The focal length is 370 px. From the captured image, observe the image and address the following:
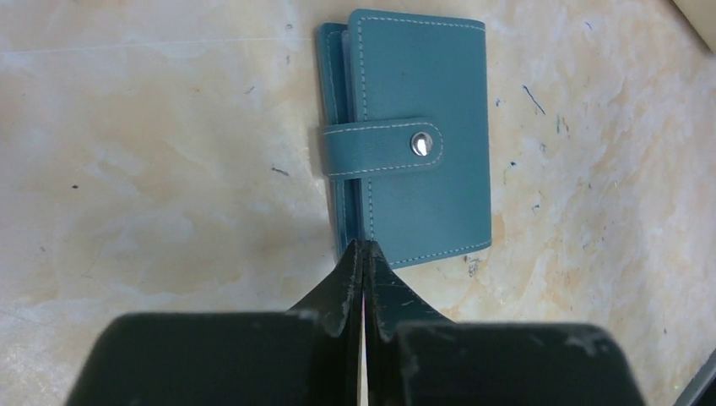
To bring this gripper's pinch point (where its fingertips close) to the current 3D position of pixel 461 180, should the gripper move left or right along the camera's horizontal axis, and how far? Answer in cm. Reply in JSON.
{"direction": "right", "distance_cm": 4.5}

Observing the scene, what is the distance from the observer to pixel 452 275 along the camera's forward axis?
194mm

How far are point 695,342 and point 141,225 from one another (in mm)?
472

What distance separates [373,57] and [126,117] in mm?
89

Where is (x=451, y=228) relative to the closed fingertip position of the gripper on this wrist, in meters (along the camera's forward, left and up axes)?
(0.019, -0.040, 0.007)

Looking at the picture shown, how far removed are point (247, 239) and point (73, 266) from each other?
0.056m

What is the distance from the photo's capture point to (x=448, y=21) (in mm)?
153

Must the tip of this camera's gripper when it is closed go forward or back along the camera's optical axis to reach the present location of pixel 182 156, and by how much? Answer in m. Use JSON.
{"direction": "back", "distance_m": 0.020}

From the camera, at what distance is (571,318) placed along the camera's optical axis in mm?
250

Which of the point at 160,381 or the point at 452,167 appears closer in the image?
the point at 160,381

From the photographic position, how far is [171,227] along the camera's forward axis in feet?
0.428

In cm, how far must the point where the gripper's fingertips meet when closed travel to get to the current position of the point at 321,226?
2.2

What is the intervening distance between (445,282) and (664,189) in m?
0.225

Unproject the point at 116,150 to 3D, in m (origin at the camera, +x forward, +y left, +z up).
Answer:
(0.120, 0.082, 0.017)

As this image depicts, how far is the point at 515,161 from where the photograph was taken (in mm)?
206

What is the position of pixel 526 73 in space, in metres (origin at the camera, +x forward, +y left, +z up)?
(0.202, -0.091, 0.072)

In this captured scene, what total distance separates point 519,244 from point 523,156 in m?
0.052

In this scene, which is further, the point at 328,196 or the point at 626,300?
the point at 626,300

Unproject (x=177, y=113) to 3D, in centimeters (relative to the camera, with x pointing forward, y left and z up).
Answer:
(12.7, 6.5, 3.1)

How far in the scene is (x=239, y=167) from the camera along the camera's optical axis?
13.9 cm

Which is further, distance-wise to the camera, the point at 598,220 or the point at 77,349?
the point at 598,220

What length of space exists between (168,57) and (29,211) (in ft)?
0.214

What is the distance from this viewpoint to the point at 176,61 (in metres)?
0.125

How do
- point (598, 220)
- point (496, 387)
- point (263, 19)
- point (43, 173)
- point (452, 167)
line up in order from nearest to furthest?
point (496, 387) → point (43, 173) → point (263, 19) → point (452, 167) → point (598, 220)

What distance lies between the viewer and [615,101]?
243 millimetres

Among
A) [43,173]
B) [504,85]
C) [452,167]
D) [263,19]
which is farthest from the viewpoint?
[504,85]

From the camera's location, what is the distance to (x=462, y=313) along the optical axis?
20.1 cm
